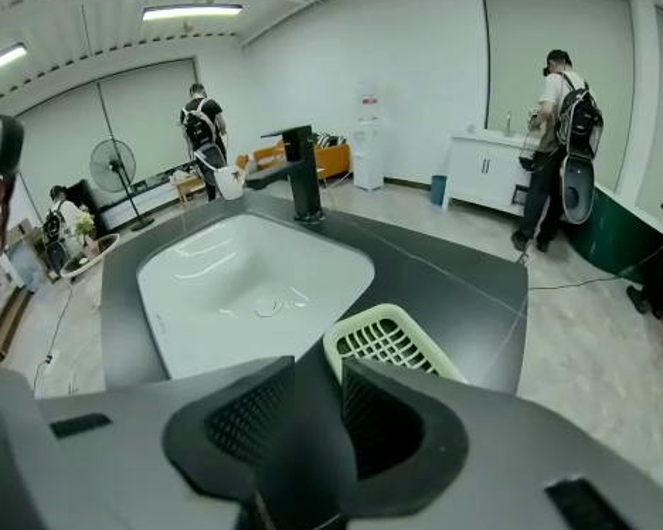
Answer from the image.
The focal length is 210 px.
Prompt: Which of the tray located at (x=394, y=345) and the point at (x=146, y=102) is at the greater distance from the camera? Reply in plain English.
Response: The point at (x=146, y=102) is the farther one.

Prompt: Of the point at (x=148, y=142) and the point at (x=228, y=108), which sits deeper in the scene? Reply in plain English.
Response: My answer is the point at (x=228, y=108).

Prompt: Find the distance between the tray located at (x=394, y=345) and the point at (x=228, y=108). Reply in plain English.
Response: About 4.85 m.

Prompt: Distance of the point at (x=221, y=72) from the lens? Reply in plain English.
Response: That's 2.86 m.

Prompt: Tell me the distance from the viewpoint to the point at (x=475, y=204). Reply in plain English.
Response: It's 2.13 m away.

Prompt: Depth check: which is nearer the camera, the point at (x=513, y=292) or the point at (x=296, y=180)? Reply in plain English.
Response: The point at (x=513, y=292), by the look of it.

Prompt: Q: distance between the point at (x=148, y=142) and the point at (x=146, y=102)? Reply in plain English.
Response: About 0.72 m apart.

